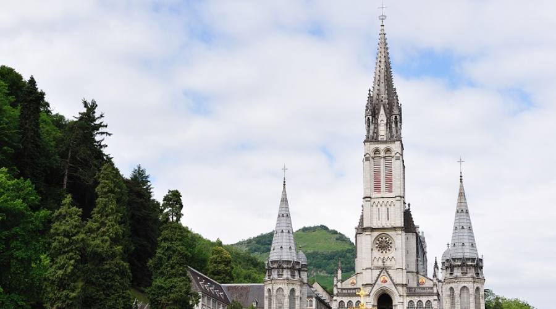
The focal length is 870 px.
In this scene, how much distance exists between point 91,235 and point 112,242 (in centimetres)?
297

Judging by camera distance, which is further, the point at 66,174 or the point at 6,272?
the point at 66,174

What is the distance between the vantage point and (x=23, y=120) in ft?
233

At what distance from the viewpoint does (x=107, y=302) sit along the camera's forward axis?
59.0m

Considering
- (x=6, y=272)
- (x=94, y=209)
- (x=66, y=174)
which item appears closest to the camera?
(x=6, y=272)

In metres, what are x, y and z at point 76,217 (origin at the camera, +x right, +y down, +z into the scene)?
(-13.34, 4.19, 57.28)

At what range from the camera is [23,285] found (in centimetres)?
5169

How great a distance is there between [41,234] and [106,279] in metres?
8.65

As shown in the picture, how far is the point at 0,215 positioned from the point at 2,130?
62.2 ft

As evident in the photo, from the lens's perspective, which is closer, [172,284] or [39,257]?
[39,257]

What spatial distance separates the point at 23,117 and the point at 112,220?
49.0 feet

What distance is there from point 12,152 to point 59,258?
13.5 m

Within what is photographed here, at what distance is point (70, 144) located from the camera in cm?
7781

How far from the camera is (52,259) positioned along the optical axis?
5806 centimetres

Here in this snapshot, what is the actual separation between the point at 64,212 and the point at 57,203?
15.7 metres

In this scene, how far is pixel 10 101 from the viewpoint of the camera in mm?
75000

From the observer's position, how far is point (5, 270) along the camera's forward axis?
50469mm

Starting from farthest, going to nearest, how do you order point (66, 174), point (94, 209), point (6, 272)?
1. point (66, 174)
2. point (94, 209)
3. point (6, 272)

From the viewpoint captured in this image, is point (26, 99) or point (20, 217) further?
point (26, 99)

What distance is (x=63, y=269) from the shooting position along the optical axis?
5581 centimetres

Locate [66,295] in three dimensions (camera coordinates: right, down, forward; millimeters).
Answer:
(-13638, 9059, 55844)

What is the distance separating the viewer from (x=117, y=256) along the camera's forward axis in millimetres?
61000

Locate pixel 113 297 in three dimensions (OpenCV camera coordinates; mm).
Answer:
(-11252, 9811, 59438)
